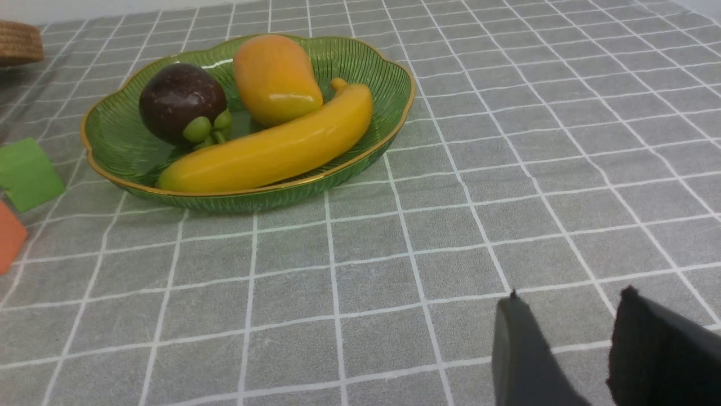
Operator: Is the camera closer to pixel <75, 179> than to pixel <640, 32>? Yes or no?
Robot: yes
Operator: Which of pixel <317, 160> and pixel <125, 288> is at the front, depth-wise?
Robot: pixel <125, 288>
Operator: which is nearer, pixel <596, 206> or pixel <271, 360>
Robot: pixel <271, 360>
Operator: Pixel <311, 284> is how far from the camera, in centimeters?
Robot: around 30 centimetres
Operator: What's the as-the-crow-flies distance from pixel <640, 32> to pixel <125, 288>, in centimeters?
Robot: around 54 centimetres
